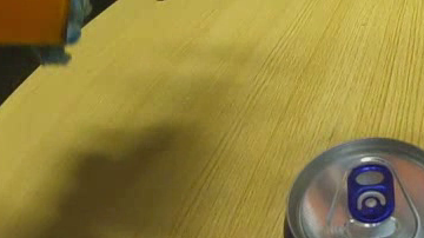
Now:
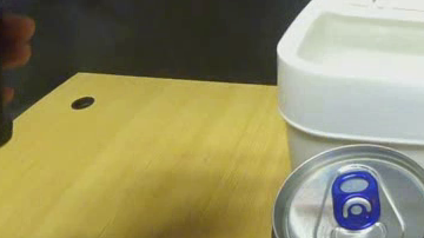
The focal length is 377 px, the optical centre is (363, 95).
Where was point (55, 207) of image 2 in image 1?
[119, 93]
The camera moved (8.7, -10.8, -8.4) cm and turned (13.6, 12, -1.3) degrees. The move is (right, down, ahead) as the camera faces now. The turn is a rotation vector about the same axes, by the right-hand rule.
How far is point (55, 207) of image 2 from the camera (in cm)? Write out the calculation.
In image 1: (119, 93)
Lens distortion: too large to triangulate
Depth: about 36.2 cm
